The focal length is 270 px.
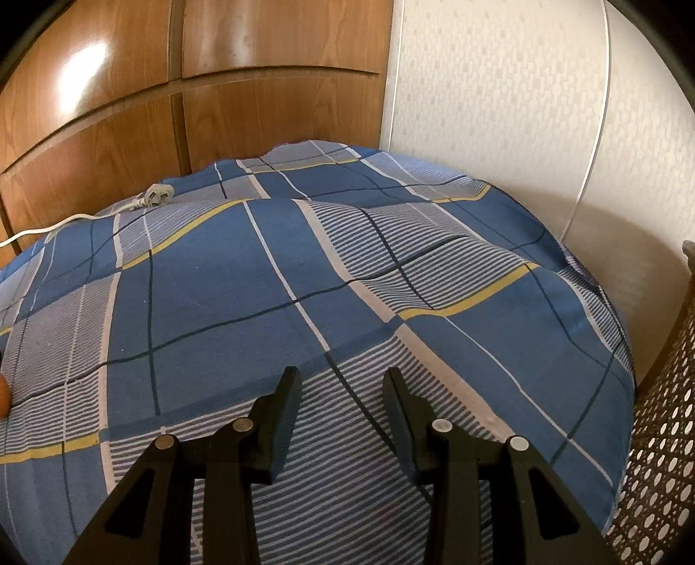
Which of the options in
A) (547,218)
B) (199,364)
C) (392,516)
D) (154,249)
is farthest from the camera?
(547,218)

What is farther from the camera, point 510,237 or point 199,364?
point 510,237

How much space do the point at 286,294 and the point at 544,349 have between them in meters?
0.173

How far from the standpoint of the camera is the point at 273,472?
0.064 metres

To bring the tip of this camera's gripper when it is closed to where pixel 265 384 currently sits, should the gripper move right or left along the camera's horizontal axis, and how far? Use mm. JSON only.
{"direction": "left", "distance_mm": 38}

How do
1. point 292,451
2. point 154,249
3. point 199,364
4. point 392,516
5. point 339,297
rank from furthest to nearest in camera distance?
1. point 154,249
2. point 339,297
3. point 199,364
4. point 292,451
5. point 392,516

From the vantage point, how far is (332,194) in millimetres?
280

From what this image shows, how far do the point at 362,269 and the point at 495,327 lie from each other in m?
0.098

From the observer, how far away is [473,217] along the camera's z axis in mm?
278

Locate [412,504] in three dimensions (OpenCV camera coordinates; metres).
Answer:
(0.028, 0.078, 0.080)

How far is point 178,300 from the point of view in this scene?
0.509 ft

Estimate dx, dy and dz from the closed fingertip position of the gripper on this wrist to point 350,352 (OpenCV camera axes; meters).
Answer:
(0.003, -0.011, 0.007)

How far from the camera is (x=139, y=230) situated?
188mm

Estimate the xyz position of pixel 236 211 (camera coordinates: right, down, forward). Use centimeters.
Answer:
(-8.4, -7.3, 19.1)

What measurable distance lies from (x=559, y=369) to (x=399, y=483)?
0.412 feet

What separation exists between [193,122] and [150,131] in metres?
0.071

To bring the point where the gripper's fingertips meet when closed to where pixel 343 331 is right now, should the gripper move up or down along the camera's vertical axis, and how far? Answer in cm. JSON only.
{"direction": "up", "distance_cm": 2.1}

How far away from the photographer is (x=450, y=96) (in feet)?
1.050

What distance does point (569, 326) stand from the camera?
14.9cm

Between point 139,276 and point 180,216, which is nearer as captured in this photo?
point 139,276

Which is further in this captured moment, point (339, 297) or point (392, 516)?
point (339, 297)

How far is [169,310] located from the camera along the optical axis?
0.149m

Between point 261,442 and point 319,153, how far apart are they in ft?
1.400

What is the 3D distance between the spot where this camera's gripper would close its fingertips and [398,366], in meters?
0.028

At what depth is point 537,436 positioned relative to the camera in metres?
0.094

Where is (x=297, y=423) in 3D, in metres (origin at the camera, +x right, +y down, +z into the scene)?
(-0.019, 0.052, 0.108)

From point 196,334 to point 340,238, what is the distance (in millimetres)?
116
